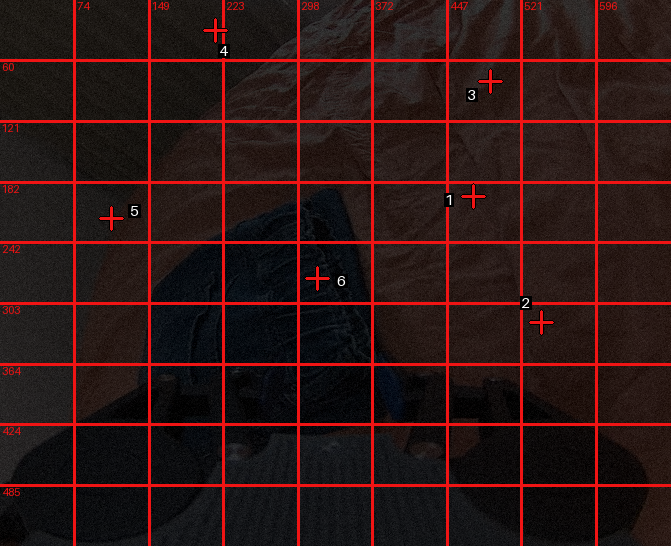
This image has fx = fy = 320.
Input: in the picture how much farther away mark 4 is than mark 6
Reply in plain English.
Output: About 86.1cm.
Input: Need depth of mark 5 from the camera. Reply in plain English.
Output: It's about 162.2cm away.
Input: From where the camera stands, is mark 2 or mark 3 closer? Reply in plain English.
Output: Mark 2 is nearer.
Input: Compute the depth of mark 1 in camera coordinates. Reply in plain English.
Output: Approximately 24.5cm.
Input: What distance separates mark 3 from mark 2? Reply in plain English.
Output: Estimated: 25.9cm.
